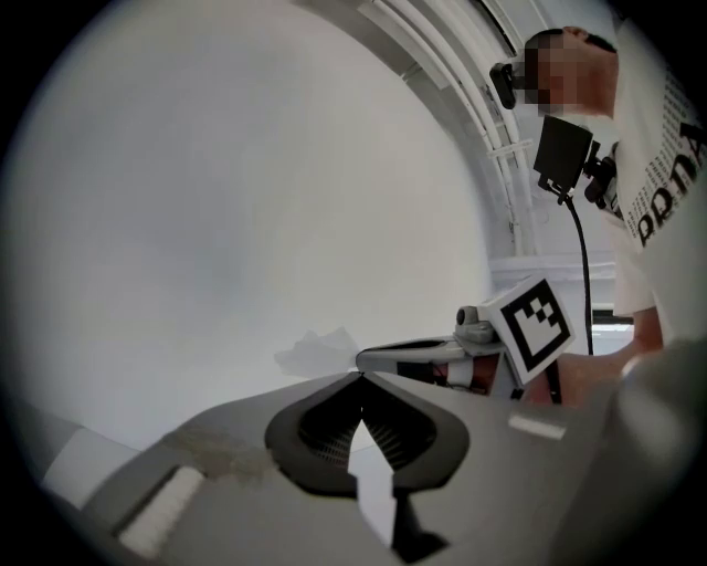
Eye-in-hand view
<question>Give me the depth of the spot at column 294, row 145.</question>
<answer>0.312 metres</answer>
<question>Tell me the distance from the camera to the spot at column 324, row 259.</question>
<answer>0.365 metres</answer>
<question>Can you estimate how far the spot at column 324, row 259 is from the spot at column 249, row 304?</question>
<answer>0.180 metres</answer>
<question>What's the depth to the spot at column 371, row 253?</question>
<answer>0.451 metres</answer>
